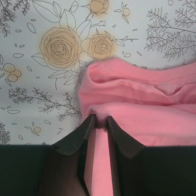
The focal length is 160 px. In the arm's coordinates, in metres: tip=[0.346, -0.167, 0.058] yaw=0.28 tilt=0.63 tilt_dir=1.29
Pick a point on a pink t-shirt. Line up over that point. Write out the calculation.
Pink t-shirt: pixel (158, 106)
Going straight down, the gripper lands at: (94, 111)
Gap right in the image ≈ 0.077 m
Gap up in the image ≈ -0.003 m
Image right, in the arm's axes = (cos(yaw), sin(yaw)) = (cos(0.28), sin(0.28)) = (0.961, 0.276)
Image up, in the arm's axes = (-sin(yaw), cos(yaw)) = (-0.276, 0.961)
Move = gap right · image right + gap up · image up = 0.077 · (0.961, 0.276) + (-0.003) · (-0.276, 0.961) = (0.075, 0.018) m
New position = tip + move = (0.346, -0.167) + (0.075, 0.018) = (0.421, -0.149) m
Distance to move = √(0.075² + 0.018²) = 0.077 m
Lined up to begin with (within 0.02 m)? 0.077 ≥ 0.02, so no
